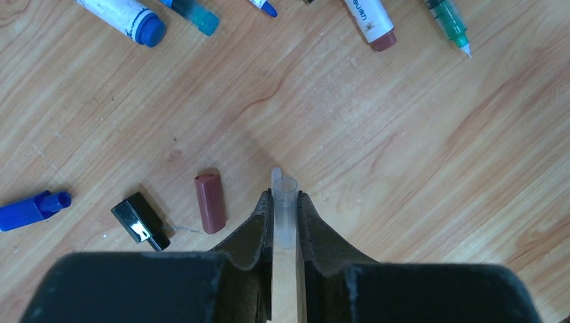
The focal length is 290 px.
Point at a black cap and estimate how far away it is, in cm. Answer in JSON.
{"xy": [135, 214], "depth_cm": 14.7}
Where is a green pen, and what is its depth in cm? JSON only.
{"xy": [450, 20], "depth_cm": 13.5}
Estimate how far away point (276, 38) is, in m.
0.139
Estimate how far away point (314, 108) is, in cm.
15.0
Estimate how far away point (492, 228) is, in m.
0.176
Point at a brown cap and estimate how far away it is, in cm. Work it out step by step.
Location: (208, 181)
Endpoints: (206, 174), (216, 231)
Apparent size = √((216 - 206)² + (231 - 174)²) = 58 px
Real size ≈ 3.1 cm
Distance from the camera = focal length × real size / apparent size = 290 × 3.1 / 58 = 15.5 cm
